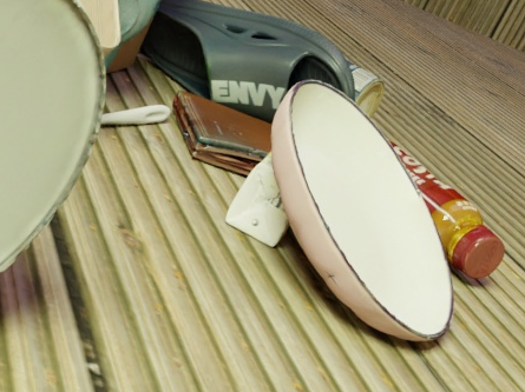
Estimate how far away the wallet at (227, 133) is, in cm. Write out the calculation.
Edges: (172, 107), (271, 146)
Physical span ≈ 9.2 cm
Span in the image = √((271 - 172)² + (146 - 107)²) = 106 px
Focal length ≈ 1080 px
Distance = focal length × physical span / span in the image = 1080 × 9.2 / 106 = 93.7 cm
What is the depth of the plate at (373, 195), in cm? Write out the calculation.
Edges: (288, 90), (434, 339)
Physical span ≈ 19.8 cm
Span in the image = √((434 - 288)² + (339 - 90)²) = 289 px
Distance = focal length × physical span / span in the image = 1080 × 19.8 / 289 = 74.0 cm
